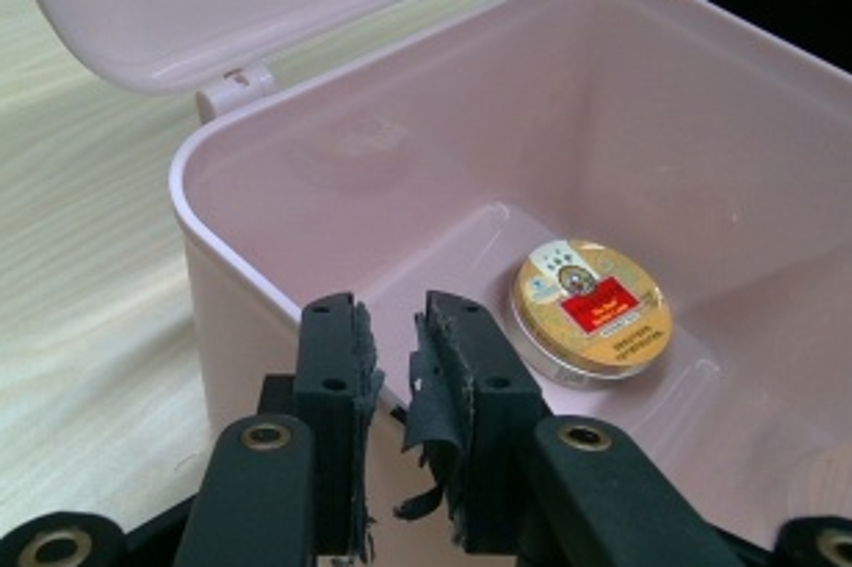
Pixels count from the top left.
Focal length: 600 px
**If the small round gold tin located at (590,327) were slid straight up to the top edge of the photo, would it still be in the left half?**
no

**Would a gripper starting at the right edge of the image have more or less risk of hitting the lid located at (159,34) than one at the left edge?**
less

